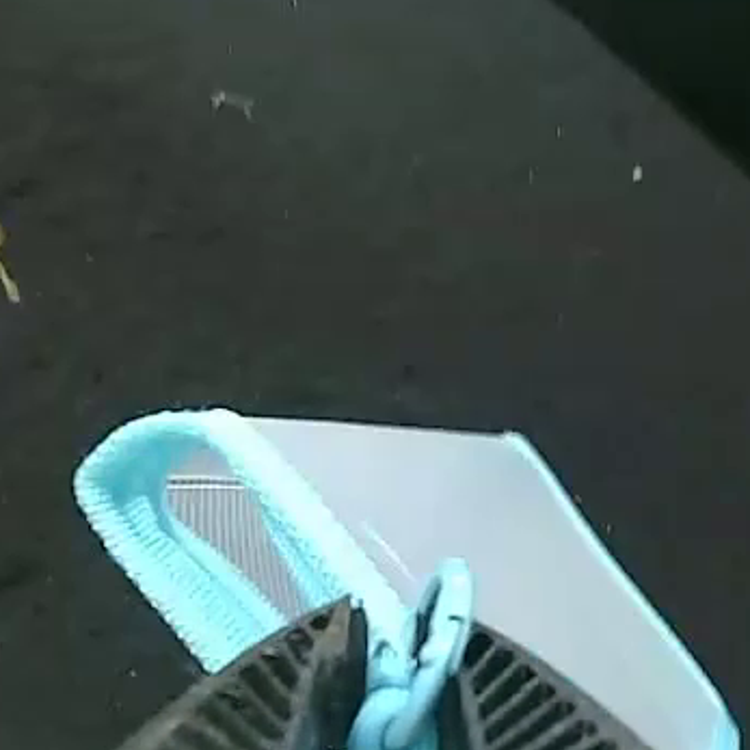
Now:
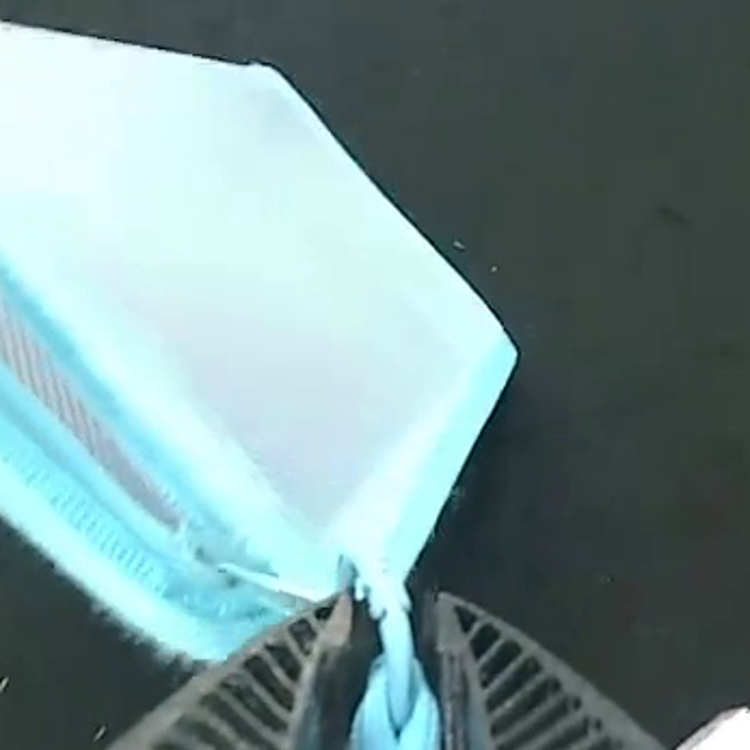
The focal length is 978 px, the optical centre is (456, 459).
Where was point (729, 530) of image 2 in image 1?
out of view
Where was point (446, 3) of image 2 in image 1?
[601, 259]
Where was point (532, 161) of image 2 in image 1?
[663, 416]
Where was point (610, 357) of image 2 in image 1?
[716, 619]
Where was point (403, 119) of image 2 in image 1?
[549, 362]
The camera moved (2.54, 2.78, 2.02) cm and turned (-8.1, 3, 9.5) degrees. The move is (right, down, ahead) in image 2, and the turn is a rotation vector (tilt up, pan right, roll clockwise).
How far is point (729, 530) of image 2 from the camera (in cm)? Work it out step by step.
Match in image 1: out of view, so can't triangulate
Depth by eye ≈ 32.4 cm
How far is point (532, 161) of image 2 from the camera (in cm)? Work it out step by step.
Match in image 1: (663, 416)
Lens distortion: small
With the camera's turn undone = (663, 416) rotated by (8.1, -3, -9.5) degrees = (592, 247)
Parallax in y = 247 − 161 = 86 px
Pixels from centre = 247 − 459 = -212 px
Depth = (focal length × move down − pixels from centre × move ahead) / parallax = (978 × 2.78 − (-212) × 2.02) / 86 = (2718.84 − (-428.24)) / 86 = 3147.08 / 86 = 36.6 cm
